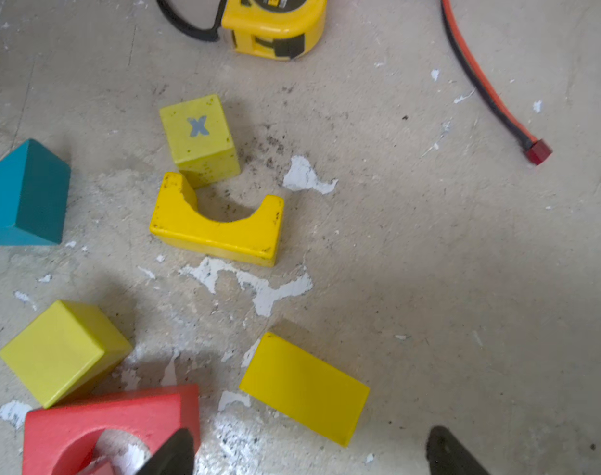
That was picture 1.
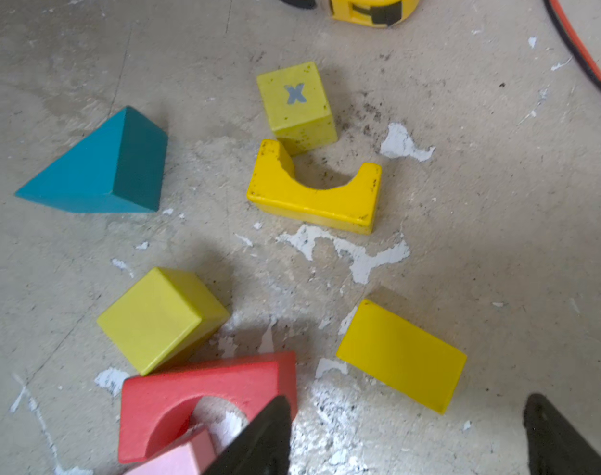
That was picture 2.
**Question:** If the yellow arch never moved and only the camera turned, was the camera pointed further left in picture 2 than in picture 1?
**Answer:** yes

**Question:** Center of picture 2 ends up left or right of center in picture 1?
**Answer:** left

